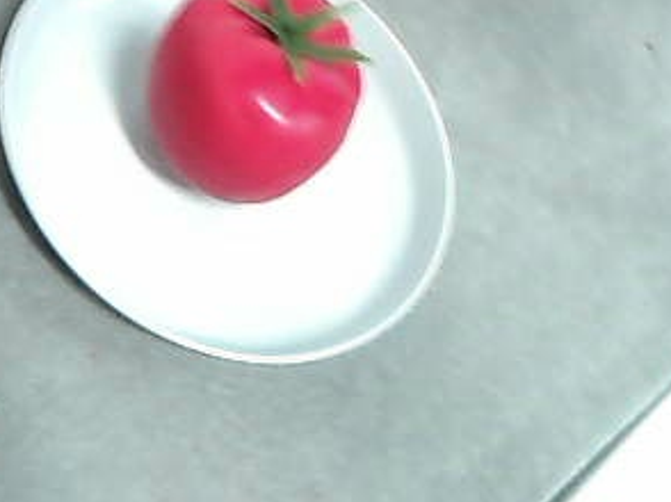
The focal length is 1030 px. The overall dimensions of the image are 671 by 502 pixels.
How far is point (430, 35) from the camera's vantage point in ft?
1.628

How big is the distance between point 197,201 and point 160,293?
0.043m

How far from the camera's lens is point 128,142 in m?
0.393

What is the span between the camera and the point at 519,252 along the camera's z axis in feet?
1.541

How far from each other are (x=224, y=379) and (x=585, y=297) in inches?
7.17

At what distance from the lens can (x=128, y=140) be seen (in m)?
0.393

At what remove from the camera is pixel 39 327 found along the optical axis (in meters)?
0.350

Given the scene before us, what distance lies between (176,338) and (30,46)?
123mm

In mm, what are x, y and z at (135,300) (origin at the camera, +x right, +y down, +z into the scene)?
(-71, 17, 366)

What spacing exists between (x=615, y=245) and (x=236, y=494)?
23.0cm

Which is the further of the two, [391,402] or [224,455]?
[391,402]

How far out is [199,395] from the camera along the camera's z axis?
1.212ft

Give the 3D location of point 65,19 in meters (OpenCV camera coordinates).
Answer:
(-0.104, -0.089, 0.395)

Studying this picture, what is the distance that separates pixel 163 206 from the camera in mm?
389

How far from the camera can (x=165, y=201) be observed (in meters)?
0.390

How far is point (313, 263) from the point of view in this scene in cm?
41.2

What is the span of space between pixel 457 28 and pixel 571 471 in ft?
0.692

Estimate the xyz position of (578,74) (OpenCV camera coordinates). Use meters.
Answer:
(0.117, -0.086, 0.534)

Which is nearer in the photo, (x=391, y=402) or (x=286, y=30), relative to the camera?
(x=286, y=30)

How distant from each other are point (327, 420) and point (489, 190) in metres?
0.143

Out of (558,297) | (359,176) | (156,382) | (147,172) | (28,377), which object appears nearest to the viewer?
(28,377)

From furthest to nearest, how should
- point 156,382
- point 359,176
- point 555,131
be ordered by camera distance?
1. point 555,131
2. point 359,176
3. point 156,382

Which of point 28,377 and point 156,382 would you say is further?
point 156,382
